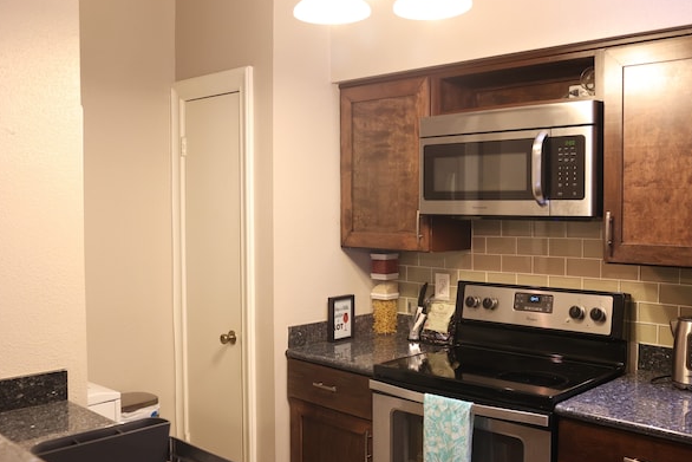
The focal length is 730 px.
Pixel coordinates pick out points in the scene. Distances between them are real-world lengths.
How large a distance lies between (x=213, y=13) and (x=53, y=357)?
1810 millimetres

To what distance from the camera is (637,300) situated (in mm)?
2664

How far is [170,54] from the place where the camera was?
346 cm

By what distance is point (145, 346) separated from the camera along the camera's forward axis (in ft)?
11.2

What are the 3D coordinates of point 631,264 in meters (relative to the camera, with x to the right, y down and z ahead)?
(0.94, 0.11, 2.38)

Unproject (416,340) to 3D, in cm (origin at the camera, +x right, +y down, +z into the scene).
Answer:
(31, 48, 318)

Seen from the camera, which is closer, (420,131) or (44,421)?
(44,421)

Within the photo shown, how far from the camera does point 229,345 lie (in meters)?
3.23

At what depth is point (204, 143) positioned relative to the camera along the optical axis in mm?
3307

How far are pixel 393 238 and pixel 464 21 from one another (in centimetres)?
92

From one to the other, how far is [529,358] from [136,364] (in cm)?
179

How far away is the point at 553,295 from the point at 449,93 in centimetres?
91

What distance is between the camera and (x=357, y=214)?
3.21 m

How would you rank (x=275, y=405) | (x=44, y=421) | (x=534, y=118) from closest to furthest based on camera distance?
(x=44, y=421) < (x=534, y=118) < (x=275, y=405)

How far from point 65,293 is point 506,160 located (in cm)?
158

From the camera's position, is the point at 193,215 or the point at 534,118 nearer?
the point at 534,118

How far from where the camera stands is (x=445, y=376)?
8.23 feet

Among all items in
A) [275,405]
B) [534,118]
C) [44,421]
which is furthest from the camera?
[275,405]

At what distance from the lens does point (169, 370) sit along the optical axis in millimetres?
3514

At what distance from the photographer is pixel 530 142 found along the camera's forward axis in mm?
2589

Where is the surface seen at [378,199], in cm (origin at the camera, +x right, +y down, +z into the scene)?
(14, -14, 312)

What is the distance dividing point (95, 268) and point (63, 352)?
1.20m

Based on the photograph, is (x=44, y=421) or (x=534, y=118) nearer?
(x=44, y=421)
